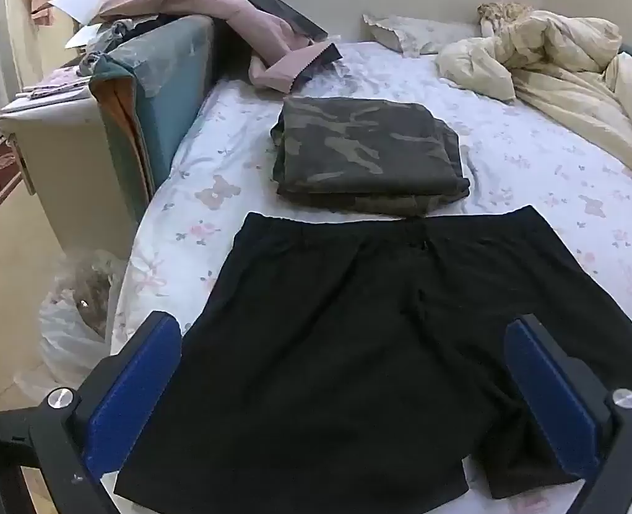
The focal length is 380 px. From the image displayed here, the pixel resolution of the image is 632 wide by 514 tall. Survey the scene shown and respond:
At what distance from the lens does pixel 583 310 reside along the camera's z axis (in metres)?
0.341

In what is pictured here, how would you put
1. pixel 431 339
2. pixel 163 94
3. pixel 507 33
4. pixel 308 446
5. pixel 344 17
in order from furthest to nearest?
pixel 344 17 → pixel 507 33 → pixel 163 94 → pixel 431 339 → pixel 308 446

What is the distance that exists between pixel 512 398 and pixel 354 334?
5.96 inches

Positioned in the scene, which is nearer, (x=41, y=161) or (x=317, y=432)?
(x=317, y=432)

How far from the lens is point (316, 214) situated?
48.7cm

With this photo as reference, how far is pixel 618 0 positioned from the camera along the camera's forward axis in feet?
2.707

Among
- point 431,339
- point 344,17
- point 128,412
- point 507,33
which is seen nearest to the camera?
point 128,412

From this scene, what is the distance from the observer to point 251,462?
24.8 cm

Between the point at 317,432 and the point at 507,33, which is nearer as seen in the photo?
the point at 317,432

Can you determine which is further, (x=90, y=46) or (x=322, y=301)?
(x=90, y=46)

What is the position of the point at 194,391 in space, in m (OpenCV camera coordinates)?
(-0.098, 0.110, 0.285)

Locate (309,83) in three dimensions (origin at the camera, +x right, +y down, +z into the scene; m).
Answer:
(-0.020, -0.440, 0.905)

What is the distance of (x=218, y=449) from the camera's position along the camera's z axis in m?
0.253

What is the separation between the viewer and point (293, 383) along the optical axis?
29.8 cm

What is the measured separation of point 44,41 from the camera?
1.961 meters

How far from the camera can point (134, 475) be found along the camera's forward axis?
9.02 inches

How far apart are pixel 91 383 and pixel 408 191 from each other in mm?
453

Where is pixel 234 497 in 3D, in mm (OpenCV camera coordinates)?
(-60, 173, 229)

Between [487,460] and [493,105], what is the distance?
2.749 ft

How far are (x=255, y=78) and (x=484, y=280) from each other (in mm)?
654

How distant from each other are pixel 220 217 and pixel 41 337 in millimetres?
586

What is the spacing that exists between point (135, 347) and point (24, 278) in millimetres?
1256

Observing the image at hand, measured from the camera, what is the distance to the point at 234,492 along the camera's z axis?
0.231 metres
